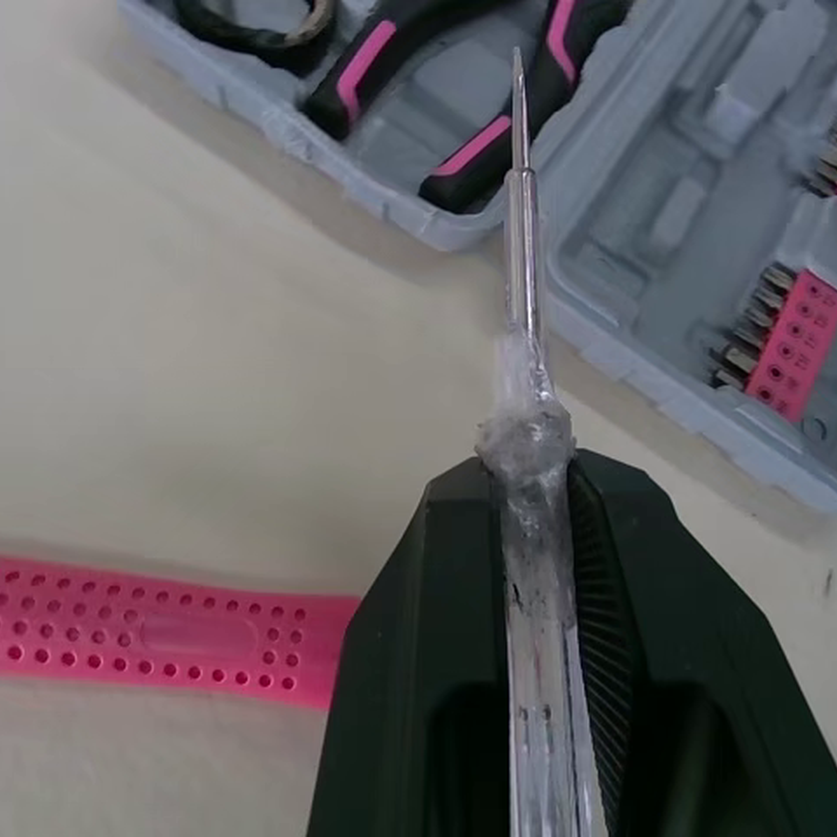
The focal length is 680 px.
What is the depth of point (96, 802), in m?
0.14
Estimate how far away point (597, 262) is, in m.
0.19
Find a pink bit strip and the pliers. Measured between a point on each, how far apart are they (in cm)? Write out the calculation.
Pink bit strip: at (0, 614), depth ≈ 13.6 cm
Pliers: at (400, 27), depth ≈ 18.6 cm
Difference in the image plane ≈ 16.6 cm
Depth difference = 18.6 - 13.6 = 5.0 cm
Total distance = sqrt(difference in the image plane^2 + depth difference^2) = sqrt(16.6^2 + 5.0^2) = 17.3 cm
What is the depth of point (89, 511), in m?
0.15
